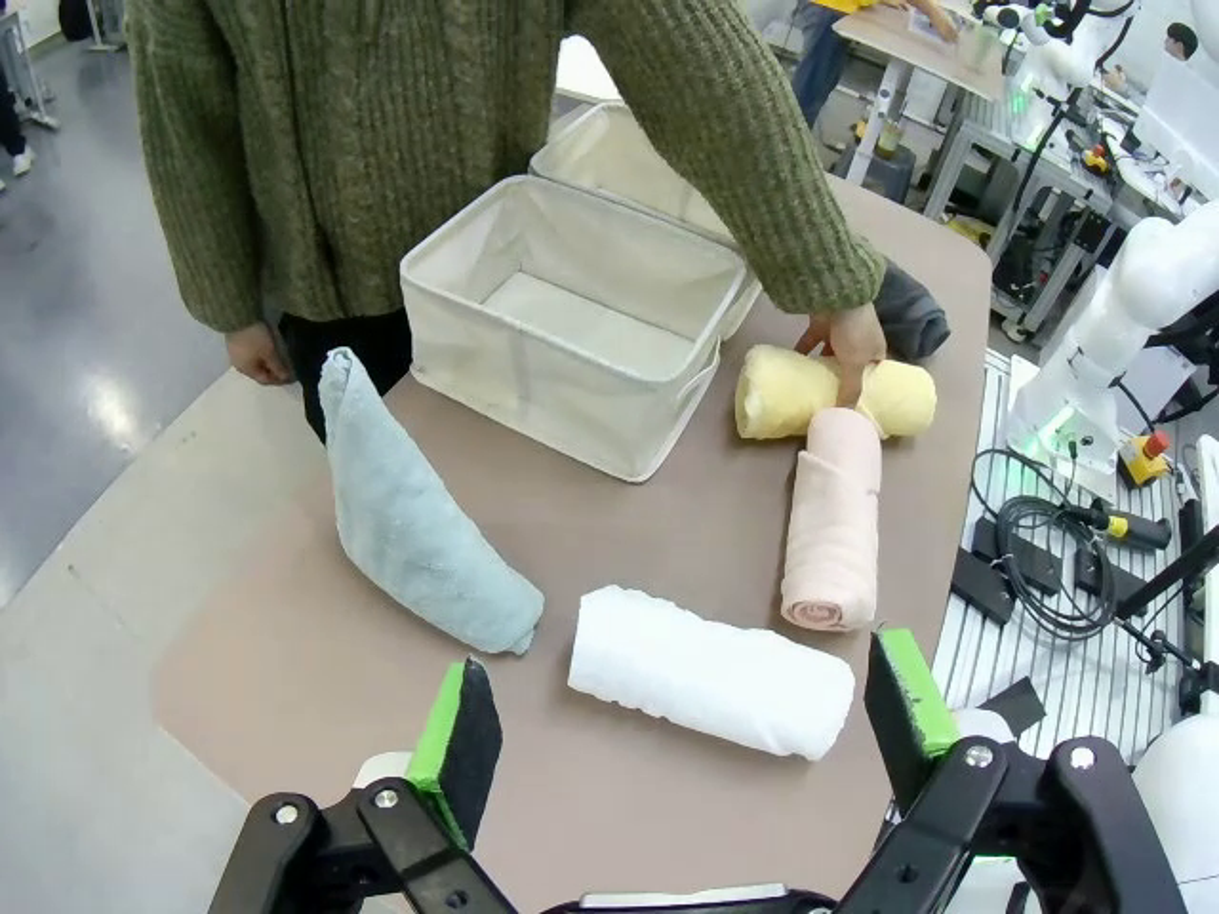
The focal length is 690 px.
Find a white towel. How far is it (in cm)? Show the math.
Location: (747, 686)
Edge pixels: (692, 729), (724, 625)
Size in the image = √((724 − 692)² + (729 − 625)²) = 109 px
True size ≈ 8.1 cm
Distance from the camera = focal length × true size ÷ size in the image = 690 × 8.1 ÷ 109 = 51.3 cm
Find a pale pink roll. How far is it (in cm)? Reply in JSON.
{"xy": [835, 499], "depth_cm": 57.8}
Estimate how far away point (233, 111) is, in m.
0.513
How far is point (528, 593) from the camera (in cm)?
54.2
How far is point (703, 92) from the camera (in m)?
0.522
